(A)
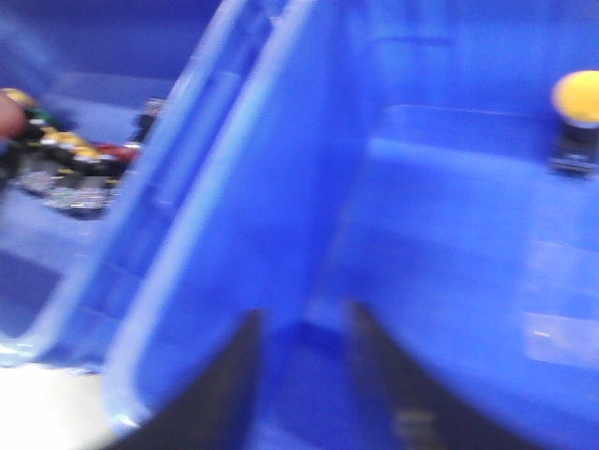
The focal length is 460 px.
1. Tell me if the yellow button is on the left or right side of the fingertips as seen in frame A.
right
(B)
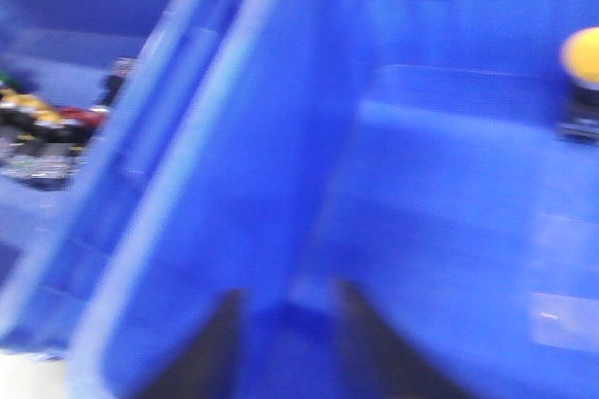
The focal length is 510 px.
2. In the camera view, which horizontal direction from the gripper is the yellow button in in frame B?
right
